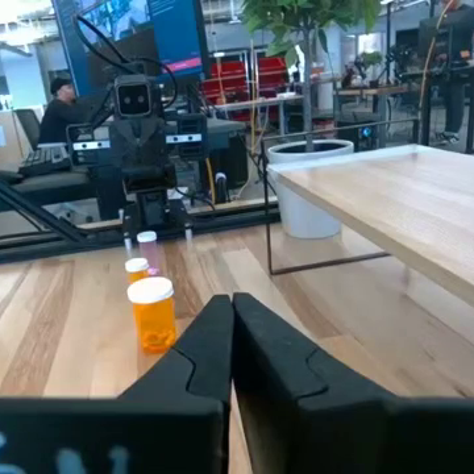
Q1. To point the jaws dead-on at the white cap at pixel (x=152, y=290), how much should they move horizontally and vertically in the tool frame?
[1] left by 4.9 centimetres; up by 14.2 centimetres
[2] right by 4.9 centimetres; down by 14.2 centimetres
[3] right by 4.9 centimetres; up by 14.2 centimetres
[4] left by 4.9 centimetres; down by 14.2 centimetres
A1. 4

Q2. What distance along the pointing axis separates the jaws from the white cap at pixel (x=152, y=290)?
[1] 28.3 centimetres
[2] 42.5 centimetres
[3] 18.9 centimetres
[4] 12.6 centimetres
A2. 1

